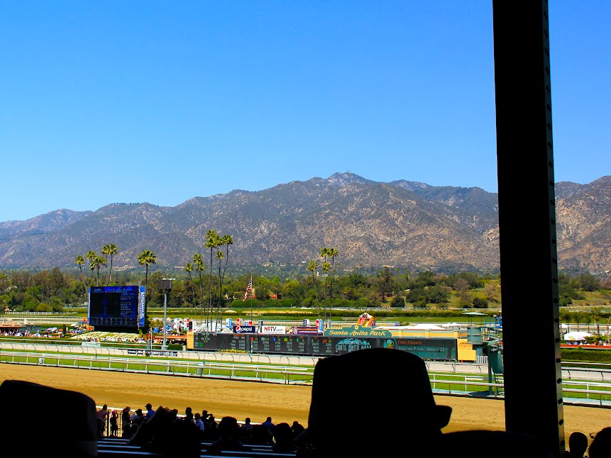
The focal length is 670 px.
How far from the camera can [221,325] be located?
5010 cm

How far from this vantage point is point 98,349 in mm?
33775

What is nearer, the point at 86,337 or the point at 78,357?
the point at 78,357

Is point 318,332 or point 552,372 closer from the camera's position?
point 552,372

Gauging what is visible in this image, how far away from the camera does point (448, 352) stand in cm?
2878

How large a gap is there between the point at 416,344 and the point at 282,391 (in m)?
8.85

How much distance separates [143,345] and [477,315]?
40521 mm

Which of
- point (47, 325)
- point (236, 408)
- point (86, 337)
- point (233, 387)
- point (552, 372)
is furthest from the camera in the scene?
point (47, 325)

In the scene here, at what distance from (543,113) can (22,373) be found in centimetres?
2718

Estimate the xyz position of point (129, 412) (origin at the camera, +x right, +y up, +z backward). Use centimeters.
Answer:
(-358, -373, -1348)

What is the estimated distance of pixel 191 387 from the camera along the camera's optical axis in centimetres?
2295

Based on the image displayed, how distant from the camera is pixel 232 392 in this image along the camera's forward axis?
22.0 meters

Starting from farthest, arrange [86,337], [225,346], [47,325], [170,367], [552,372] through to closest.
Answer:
[47,325] → [86,337] → [225,346] → [170,367] → [552,372]

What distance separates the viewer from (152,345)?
38267 mm

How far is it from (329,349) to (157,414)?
28.1 metres

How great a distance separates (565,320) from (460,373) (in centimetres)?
4196

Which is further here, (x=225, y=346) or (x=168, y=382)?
(x=225, y=346)

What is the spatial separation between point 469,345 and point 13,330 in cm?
4234

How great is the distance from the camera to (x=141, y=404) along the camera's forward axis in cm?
1959

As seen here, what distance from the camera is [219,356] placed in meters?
31.5

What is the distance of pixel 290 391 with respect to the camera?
2215 centimetres

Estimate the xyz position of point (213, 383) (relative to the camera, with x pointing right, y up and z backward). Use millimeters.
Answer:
(-3319, -5595, -24091)

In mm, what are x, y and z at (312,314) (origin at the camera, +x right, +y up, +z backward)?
(794, -9710, -75807)
